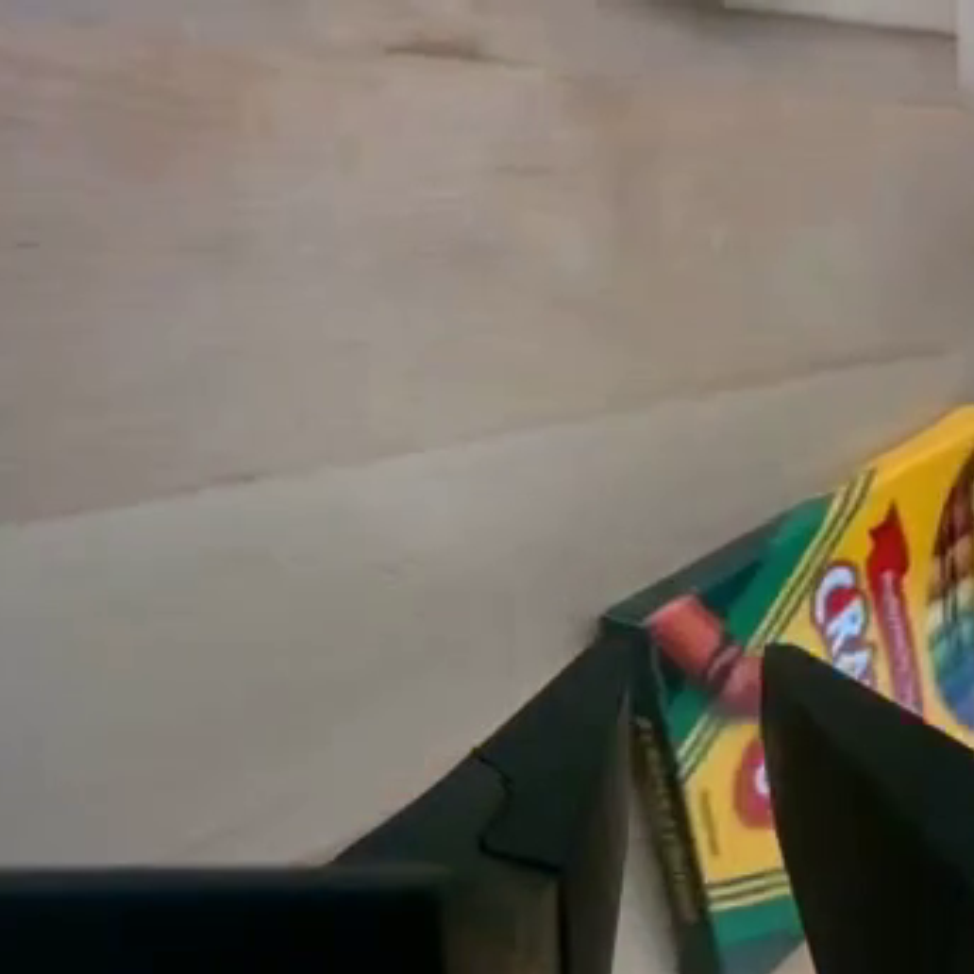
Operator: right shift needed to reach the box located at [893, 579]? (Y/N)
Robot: Y
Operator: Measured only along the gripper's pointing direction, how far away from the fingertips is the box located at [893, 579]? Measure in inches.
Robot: 1.7
